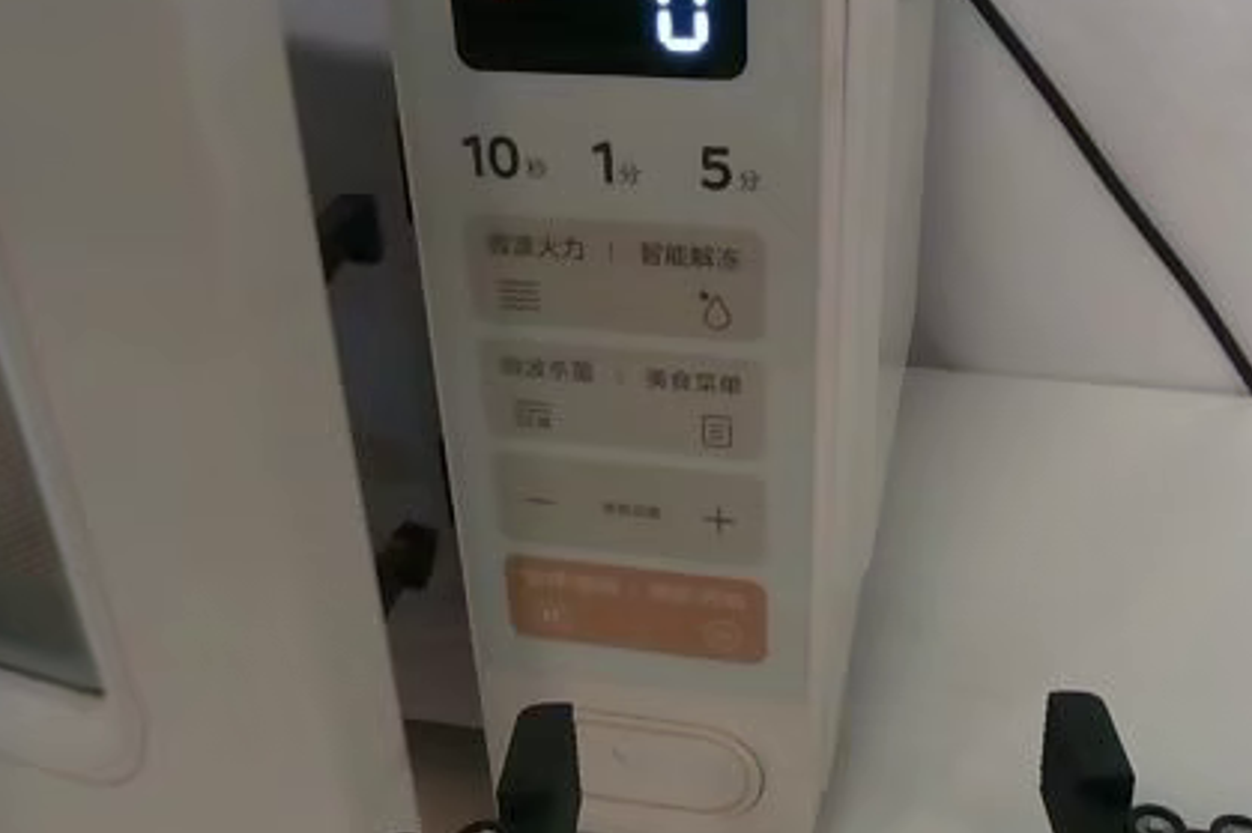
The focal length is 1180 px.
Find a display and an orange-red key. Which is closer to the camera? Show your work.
Display: at (593, 4), depth: about 20.0 cm
Orange-red key: at (637, 610), depth: about 25.8 cm
Depths: 20.0 < 25.8
Closer: display
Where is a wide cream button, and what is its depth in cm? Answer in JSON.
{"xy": [646, 768], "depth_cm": 28.0}
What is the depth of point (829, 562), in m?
0.25
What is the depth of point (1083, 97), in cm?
48.1
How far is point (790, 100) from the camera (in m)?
0.20
